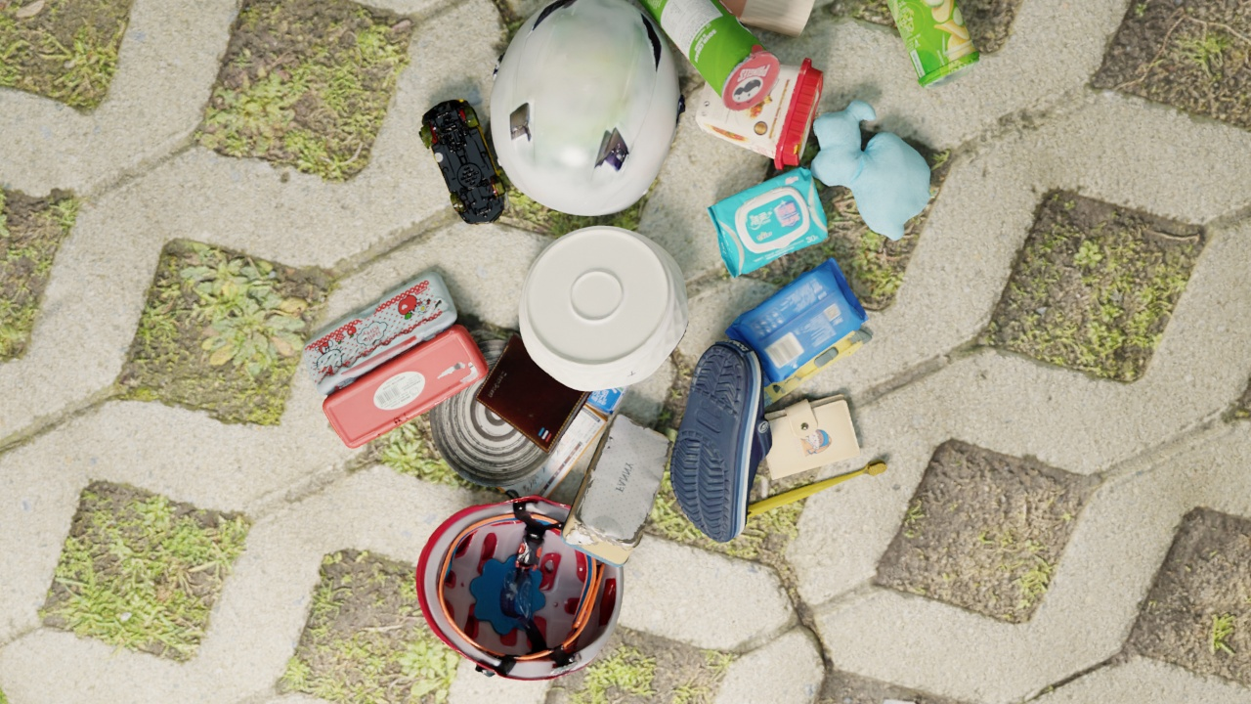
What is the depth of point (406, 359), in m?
1.059
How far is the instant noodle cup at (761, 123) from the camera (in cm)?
103.1
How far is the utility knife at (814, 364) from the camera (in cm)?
110.9
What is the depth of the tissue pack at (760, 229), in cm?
106.9
